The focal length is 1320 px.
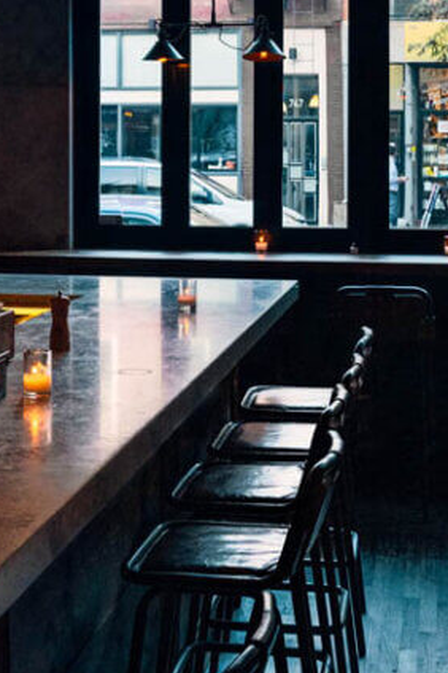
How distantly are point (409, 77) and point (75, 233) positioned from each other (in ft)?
6.52

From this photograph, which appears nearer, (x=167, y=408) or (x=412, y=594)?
(x=167, y=408)

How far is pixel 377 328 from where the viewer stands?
5.88 metres

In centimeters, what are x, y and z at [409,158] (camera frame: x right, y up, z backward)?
(97, 94, -695)

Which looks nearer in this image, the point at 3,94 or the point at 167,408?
the point at 167,408

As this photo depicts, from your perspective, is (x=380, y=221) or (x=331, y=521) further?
(x=380, y=221)

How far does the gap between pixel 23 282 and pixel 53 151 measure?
2.22 metres

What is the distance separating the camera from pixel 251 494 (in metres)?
3.35

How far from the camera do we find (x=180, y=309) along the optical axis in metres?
4.19

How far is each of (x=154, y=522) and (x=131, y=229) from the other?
3502 millimetres

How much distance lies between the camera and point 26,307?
14.6 ft

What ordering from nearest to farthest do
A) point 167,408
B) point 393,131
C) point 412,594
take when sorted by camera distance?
point 167,408
point 412,594
point 393,131

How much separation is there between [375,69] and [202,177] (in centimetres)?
110

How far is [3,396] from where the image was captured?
2824 mm

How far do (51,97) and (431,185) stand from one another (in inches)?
81.5

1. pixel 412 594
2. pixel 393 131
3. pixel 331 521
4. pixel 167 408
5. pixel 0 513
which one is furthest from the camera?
pixel 393 131

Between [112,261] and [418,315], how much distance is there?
5.53 feet

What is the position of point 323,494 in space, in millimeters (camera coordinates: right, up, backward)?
(190, -298, -2631)

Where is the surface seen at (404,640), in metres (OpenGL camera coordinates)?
(0.58, -0.98, -4.53)

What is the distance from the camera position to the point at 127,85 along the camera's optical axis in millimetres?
7104

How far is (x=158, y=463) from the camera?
3.90 metres

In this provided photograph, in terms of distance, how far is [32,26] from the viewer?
690cm

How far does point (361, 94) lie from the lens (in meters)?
6.89
